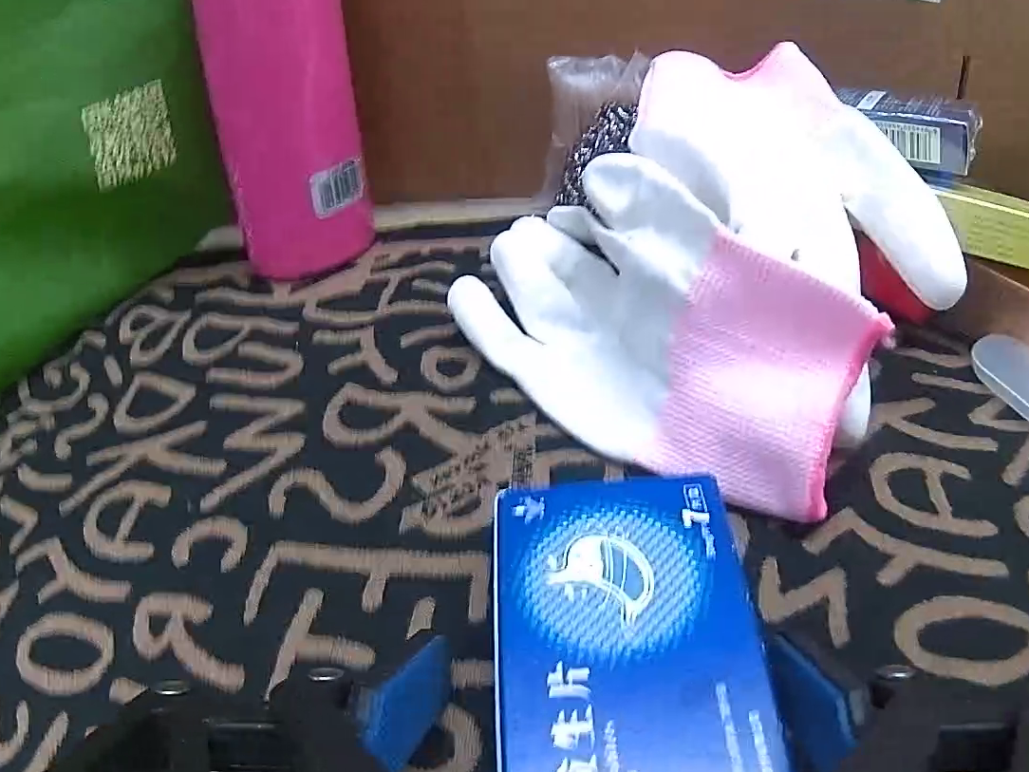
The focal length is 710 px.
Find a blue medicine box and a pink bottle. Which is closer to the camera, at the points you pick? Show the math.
Blue medicine box: at (633, 655), depth ≈ 13.6 cm
Pink bottle: at (277, 57), depth ≈ 22.7 cm
Compare the depths: 13.6 < 22.7
Closer to the camera: blue medicine box
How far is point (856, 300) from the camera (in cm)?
17.4
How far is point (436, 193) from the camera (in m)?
0.342
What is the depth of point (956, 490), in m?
0.198
